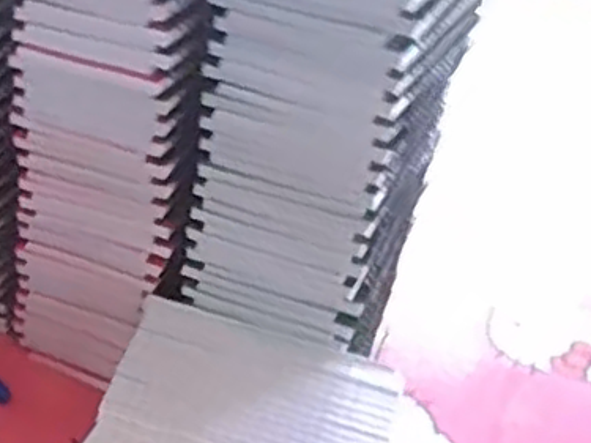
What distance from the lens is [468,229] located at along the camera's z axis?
696mm

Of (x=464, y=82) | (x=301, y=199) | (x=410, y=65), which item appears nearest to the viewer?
(x=410, y=65)

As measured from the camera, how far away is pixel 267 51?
1.401 feet

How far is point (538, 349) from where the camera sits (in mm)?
634

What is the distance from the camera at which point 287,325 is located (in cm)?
47.6

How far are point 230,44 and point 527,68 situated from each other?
1.736ft

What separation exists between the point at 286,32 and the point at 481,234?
1.051 feet

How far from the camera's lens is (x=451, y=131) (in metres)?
0.770

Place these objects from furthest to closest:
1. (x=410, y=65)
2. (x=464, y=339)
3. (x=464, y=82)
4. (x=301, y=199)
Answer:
(x=464, y=82) > (x=464, y=339) > (x=301, y=199) > (x=410, y=65)

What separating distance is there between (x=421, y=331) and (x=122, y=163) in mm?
247

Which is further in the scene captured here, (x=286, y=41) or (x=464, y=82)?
(x=464, y=82)

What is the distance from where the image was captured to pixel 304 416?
1.444 feet

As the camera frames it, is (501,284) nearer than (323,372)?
No

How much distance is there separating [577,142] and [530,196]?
11.0 centimetres

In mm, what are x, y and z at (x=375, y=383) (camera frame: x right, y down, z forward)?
(37, 79, 464)

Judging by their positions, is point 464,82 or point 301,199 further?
point 464,82

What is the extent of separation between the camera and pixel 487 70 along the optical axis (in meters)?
0.881

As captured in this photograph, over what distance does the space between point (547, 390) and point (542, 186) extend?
7.90 inches

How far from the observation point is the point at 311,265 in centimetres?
46.1

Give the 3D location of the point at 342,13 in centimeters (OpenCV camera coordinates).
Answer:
(1.7, -8.5, 40.9)

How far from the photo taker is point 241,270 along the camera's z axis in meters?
0.475

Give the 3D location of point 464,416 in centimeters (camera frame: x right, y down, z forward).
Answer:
(9.4, 11.4, 56.8)
